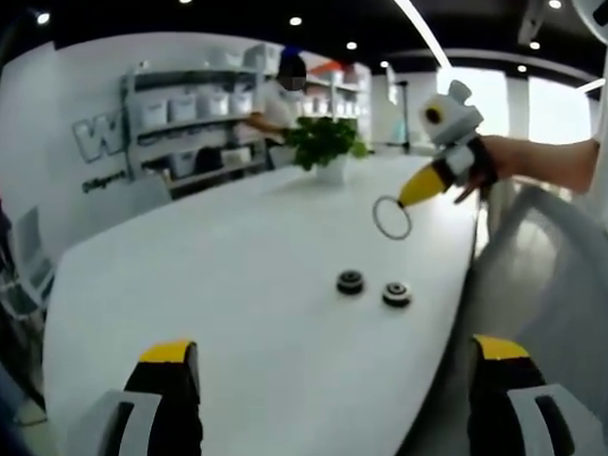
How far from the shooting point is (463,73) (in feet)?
11.769

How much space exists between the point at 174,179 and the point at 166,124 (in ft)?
2.017

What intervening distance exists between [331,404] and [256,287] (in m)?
0.236

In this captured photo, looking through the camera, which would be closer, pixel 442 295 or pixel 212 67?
pixel 442 295

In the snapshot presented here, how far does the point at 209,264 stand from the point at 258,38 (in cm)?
355.7

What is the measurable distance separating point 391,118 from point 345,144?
15.564 ft

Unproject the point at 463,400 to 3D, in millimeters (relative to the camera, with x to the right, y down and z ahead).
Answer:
(151, 173, 153)

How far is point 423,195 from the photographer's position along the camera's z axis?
0.214 meters

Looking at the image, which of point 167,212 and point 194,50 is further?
point 194,50

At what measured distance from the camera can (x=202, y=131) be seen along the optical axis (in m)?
2.572

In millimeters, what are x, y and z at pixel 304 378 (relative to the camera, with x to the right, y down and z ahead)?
(-3, 161, 224)

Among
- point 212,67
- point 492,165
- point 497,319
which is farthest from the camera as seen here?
point 212,67

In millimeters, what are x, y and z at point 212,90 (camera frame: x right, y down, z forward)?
(-1151, -1661, 2452)

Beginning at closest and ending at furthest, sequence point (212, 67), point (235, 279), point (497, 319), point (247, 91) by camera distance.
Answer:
point (497, 319) < point (235, 279) < point (212, 67) < point (247, 91)

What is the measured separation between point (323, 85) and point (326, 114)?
488 millimetres

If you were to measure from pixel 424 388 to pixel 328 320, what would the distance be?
15.5 centimetres

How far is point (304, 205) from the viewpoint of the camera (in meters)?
0.770

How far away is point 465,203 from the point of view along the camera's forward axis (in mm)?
672

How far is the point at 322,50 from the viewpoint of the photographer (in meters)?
3.503

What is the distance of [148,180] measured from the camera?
1.102 metres

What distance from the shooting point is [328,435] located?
0.158m

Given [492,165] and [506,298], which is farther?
[492,165]

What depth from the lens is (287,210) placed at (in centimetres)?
74.7
